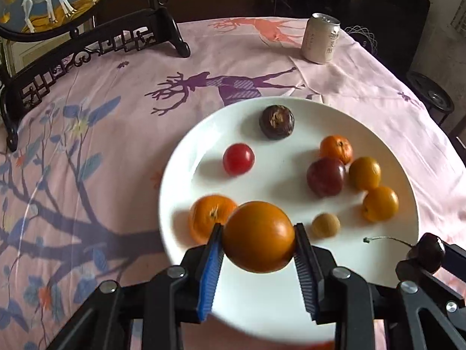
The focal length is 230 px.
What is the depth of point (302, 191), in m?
0.232
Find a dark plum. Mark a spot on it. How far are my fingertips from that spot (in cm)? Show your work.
Where the fingertips would meet: pixel (256, 230), depth ≈ 13.1 cm
Dark plum: pixel (326, 177), depth ≈ 20.9 cm
Forward = object depth - fingertip depth = 20.9 - 13.1 = 7.8 cm
Right of the fingertips ≈ 6.4 cm
Down from the fingertips ≈ -2.7 cm
Straight-line distance = √(forward² + right² + down²) = √(7.8² + 6.4² + (-2.7)²) = 10.4 cm
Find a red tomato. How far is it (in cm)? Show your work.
Location: (238, 158)
Edges: (222, 164), (253, 154)
Size in pixels = √((253 - 222)² + (164 - 154)²) = 33 px
Real size ≈ 3.2 cm
Depth = focal length × real size / size in pixels = 230 × 3.2 / 33 = 22.3 cm
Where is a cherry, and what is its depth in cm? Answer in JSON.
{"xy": [427, 252], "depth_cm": 10.8}
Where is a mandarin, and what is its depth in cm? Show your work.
Location: (206, 219)
Edges: (189, 233), (225, 196)
Size in pixels = √((225 - 189)² + (233 - 196)²) = 52 px
Real size ≈ 4.2 cm
Depth = focal length × real size / size in pixels = 230 × 4.2 / 52 = 18.6 cm
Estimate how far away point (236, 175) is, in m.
0.226
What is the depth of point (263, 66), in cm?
36.5
